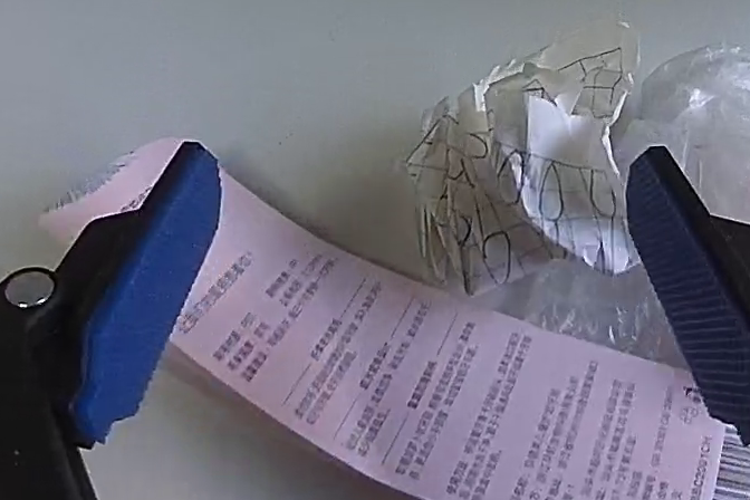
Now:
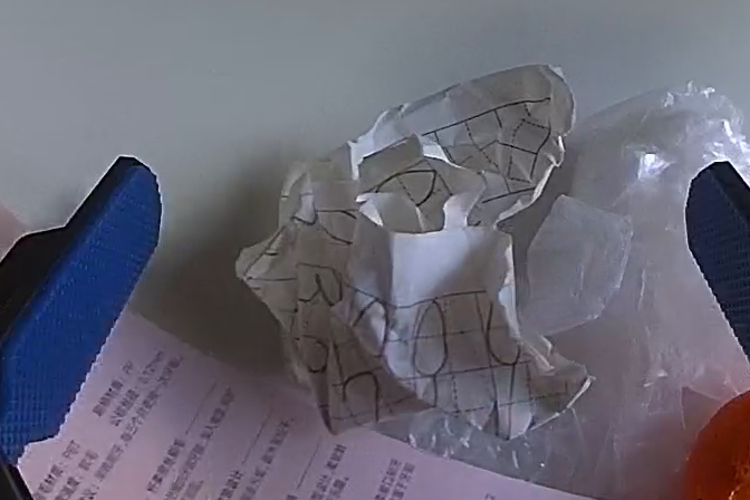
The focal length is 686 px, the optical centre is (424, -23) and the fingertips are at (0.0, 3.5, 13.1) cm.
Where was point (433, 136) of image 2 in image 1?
[538, 72]
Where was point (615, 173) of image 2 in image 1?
[672, 104]
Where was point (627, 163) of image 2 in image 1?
[681, 97]
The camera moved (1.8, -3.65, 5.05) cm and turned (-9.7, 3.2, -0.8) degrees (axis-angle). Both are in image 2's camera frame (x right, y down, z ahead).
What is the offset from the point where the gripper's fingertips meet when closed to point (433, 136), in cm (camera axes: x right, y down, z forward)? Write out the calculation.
Same point in image 1: (538, 72)
Lens distortion: small
Corrected for the turn = (538, 72) rotated by (9.7, -3.2, 0.8) degrees = (498, -44)
Disparity in y = -44 − 136 = -180 px
Pixels from centre = -44 − (-23) = -21 px
Depth = (focal length × move down − pixels from centre × move ahead) ÷ disparity = (686 × (-3.65) − (-21) × 5.05) ÷ (-180) = (-2503.9 − (-106.05)) ÷ (-180) = -2397.85 ÷ (-180) = 13.3 cm
Right of the camera = (x − centre x) × depth ÷ focal length = (433 − 424) × 13.3 ÷ 686 = 0.2 cm
Down from the camera = (y − centre y) × depth ÷ focal length = (136 − (-23)) × 13.3 ÷ 686 = 3.1 cm
From the fingertips = (right, down, depth) − fingertips = (0.2, 3.1, 13.3) − (0.0, 3.5, 13.1) = (0.2, -0.4, 0.2) cm
If I closed now, would that point be between the fingertips? yes
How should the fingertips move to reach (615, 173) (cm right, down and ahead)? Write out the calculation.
Same point in image 1: (672, 104)
Lens distortion: large, but it mostly cancels out here
Corrected for the turn = (672, 104) rotated by (9.7, -3.2, 0.8) degrees = (625, -12)
Disparity in y = -12 − 173 = -185 px
Pixels from centre = -12 − (-23) = 11 px
Depth = (focal length × move down − pixels from centre × move ahead) ÷ disparity = (686 × (-3.65) − 11 × 5.05) ÷ (-185) = (-2503.9 − 55.55) ÷ (-185) = -2559.45 ÷ (-185) = 13.8 cm
Right of the camera ≈ 4.1 cm
Down from the camera ≈ 4.2 cm
From the fingertips = (right, down, depth) − fingertips = (4.1, 4.2, 13.8) − (0.0, 3.5, 13.1) = (4.1, 0.7, 0.7) cm
If I closed now, would that point be between the fingertips? maybe
